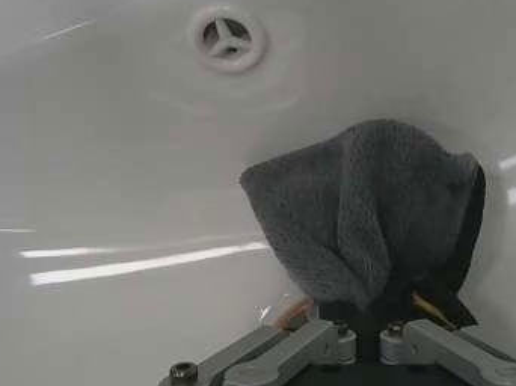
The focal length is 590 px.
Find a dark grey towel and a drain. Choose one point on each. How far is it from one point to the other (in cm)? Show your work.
Dark grey towel: at (365, 225), depth ~ 18.6 cm
Drain: at (228, 41), depth ~ 20.6 cm
Difference across the image ~ 7.9 cm
Depth difference = 20.6 - 18.6 = 2.0 cm
Total distance = sqrt(difference across the image**2 + depth difference**2) = sqrt(7.9**2 + 2.0**2) = 8.1 cm
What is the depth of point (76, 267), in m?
0.269
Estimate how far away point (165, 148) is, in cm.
23.9
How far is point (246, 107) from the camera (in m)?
0.224
